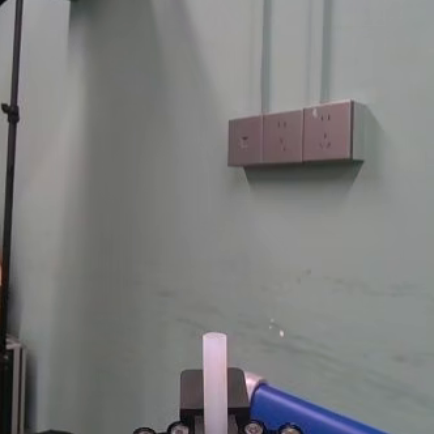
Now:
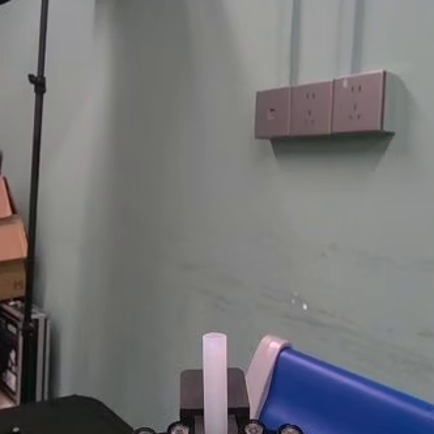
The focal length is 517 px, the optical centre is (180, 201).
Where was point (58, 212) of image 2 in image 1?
[33, 239]
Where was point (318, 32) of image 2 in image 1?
[287, 62]
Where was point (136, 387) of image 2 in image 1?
[114, 418]
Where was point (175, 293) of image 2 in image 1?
[152, 321]
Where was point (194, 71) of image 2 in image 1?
[167, 99]
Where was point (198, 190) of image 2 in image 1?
[173, 217]
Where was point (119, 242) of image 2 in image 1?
[95, 270]
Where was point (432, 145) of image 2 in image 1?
[399, 173]
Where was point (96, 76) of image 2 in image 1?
[70, 103]
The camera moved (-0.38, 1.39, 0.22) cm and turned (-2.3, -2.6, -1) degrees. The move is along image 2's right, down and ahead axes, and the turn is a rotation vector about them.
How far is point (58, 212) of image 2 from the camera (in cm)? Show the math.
Same point in image 1: (33, 239)
Lens distortion: small
Without the rotation = (33, 239) rotated by (2.3, 2.6, 1) degrees = (58, 216)
Disparity in y = 216 - 212 = 4 px, too small to triangulate
Estimated depth ≈ 177.8 cm
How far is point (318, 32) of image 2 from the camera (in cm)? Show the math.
Same point in image 1: (287, 62)
Lens distortion: small
Without the rotation = (287, 62) rotated by (2.3, 2.6, 1) degrees = (316, 40)
Disparity in y = 40 - 32 = 8 px, too small to triangulate
Estimated depth ≈ 86.3 cm
